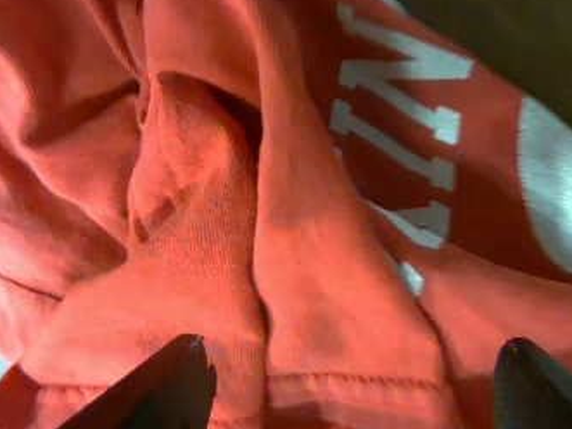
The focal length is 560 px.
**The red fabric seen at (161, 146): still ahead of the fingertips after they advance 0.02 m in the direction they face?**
Yes.

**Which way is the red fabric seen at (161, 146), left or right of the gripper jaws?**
left

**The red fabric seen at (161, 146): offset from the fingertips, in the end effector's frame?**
Left 0.044 m; up 0.020 m; forward 0.047 m.

